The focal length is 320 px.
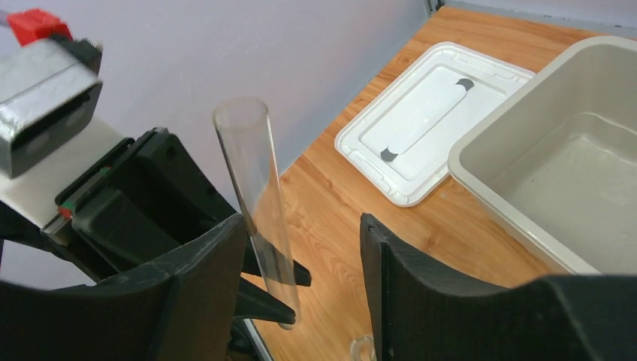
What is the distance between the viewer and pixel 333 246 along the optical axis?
0.532 metres

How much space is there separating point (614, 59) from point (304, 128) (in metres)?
0.502

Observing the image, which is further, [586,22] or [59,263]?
[59,263]

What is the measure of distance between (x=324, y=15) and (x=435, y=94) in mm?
250

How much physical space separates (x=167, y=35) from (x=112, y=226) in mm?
427

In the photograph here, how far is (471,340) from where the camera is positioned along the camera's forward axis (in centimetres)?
5.0

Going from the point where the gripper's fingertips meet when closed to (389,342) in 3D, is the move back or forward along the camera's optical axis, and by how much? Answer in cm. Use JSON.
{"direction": "back", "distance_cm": 5.9}

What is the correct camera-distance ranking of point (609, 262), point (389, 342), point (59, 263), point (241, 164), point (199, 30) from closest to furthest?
point (389, 342)
point (241, 164)
point (609, 262)
point (199, 30)
point (59, 263)

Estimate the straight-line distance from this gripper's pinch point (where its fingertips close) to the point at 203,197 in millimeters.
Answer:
70

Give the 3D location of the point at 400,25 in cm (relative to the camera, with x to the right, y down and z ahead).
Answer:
(18.8, -33.8, 70.9)

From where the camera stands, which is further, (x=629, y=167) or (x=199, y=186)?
(x=629, y=167)

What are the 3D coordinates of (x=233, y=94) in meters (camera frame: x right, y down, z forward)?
(-0.148, -0.151, 0.579)

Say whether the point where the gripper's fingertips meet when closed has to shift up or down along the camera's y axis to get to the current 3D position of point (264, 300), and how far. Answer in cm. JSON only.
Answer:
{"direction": "down", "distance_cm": 4.8}

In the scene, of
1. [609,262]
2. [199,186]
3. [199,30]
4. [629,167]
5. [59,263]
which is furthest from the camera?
[59,263]

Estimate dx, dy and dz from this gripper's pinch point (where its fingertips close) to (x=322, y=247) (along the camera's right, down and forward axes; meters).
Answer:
(0.018, 0.096, 0.391)

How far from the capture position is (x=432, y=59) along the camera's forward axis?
2.017 feet

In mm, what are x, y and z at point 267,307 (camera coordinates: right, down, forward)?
(-27, 72, 180)

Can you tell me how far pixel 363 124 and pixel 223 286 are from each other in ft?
1.776

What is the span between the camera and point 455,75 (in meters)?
0.577

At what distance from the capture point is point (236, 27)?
52.3 centimetres

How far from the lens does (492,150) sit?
0.372m

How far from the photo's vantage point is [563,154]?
16.82 inches

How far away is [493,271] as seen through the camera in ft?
1.324

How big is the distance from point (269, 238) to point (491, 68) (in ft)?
1.798

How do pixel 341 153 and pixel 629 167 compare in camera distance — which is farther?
pixel 341 153

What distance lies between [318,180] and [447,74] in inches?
12.05

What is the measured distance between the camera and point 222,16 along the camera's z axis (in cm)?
50.4
